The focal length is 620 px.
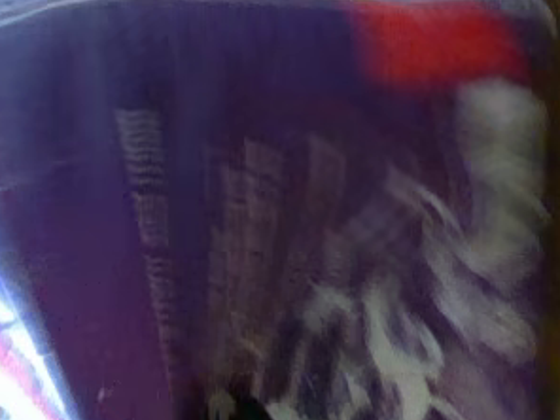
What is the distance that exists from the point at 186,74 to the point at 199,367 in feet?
0.115

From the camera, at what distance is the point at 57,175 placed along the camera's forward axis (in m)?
0.061

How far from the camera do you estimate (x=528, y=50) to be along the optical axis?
122mm

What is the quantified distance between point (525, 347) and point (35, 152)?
11.1cm

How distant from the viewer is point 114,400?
0.064 m

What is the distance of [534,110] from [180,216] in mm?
83

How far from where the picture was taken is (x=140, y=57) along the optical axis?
0.067m

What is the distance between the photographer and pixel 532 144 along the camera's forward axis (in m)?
0.128

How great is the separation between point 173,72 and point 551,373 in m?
0.108

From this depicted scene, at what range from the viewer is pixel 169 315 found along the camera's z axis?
0.070 m

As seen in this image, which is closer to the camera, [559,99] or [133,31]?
[133,31]

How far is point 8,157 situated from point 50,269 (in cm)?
1.2

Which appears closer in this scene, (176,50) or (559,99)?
(176,50)

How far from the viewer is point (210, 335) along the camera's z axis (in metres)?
0.076

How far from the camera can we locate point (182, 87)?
2.76 inches

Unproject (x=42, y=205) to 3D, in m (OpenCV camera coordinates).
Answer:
(-0.025, -0.001, 0.061)

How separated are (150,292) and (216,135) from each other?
0.81 inches

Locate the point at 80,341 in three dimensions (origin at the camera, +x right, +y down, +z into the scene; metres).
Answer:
(-0.021, 0.014, 0.063)

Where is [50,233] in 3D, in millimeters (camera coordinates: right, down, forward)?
(-24, 2, 61)

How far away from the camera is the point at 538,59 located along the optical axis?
125mm
